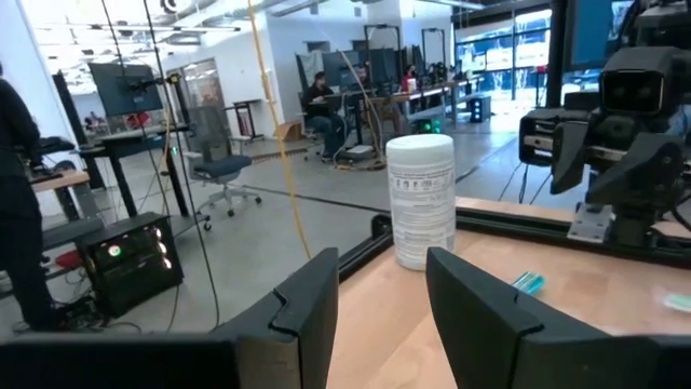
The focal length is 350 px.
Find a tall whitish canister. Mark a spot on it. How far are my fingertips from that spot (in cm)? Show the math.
Where the fingertips would meet: pixel (380, 259), depth ≈ 11.0 cm
Tall whitish canister: pixel (423, 200), depth ≈ 53.9 cm
Ahead = object depth − fingertip depth = 53.9 − 11.0 = 42.9 cm
Right of the fingertips ≈ 10.6 cm
Down from the fingertips ≈ -1.5 cm
Total distance = √(ahead² + right² + down²) = √(42.9² + 10.6² + (-1.5)²) = 44.2 cm
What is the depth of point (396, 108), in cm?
458.9
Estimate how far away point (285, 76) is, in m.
5.887
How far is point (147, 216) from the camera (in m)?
2.256
